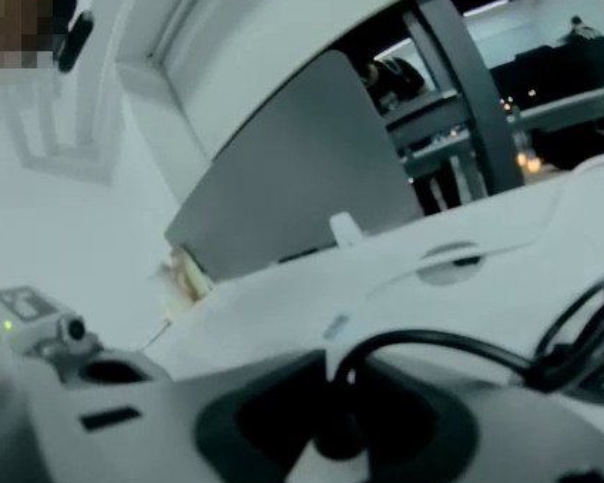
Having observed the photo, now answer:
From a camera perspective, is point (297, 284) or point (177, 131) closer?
point (297, 284)

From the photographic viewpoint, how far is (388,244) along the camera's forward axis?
27.4 cm

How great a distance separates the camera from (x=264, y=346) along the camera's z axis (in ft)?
0.747

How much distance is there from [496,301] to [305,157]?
289mm

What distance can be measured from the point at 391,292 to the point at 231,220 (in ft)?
1.290

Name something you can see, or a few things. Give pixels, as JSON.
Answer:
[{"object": "black plug", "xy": [336, 433]}]

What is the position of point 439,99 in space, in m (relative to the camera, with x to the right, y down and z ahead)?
(0.323, -0.359, 0.406)

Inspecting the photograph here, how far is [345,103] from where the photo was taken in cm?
23.9

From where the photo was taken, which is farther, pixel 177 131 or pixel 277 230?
pixel 177 131

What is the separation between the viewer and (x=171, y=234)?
2.312 ft

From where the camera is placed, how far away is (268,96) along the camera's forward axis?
23.47 inches

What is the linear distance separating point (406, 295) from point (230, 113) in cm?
81.4

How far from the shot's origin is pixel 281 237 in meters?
0.425

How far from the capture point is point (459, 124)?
41.5cm

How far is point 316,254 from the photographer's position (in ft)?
1.325

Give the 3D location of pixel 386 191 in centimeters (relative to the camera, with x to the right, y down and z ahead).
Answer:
(11.3, -6.9, 27.1)

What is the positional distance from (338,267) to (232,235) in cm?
30.3

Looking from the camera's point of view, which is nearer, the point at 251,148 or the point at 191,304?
the point at 251,148
